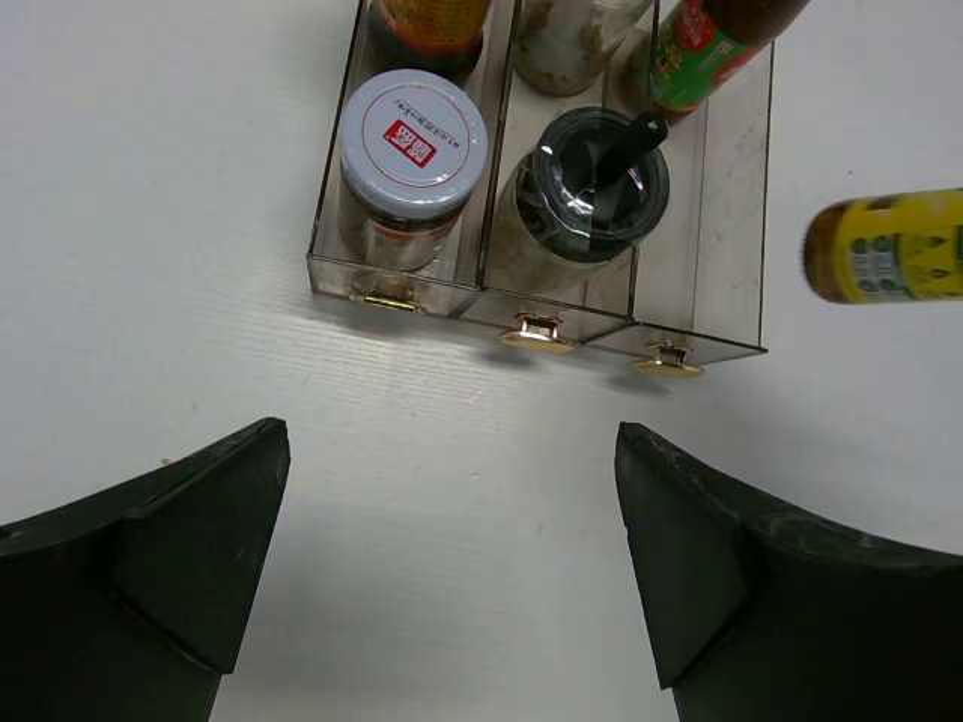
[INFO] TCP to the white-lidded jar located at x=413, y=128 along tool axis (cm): 14.6
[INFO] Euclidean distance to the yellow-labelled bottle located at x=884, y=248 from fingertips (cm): 18.8
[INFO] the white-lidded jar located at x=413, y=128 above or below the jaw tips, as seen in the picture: above
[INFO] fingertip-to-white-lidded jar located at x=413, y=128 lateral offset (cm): left: 1.9
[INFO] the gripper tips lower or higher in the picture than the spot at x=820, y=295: lower
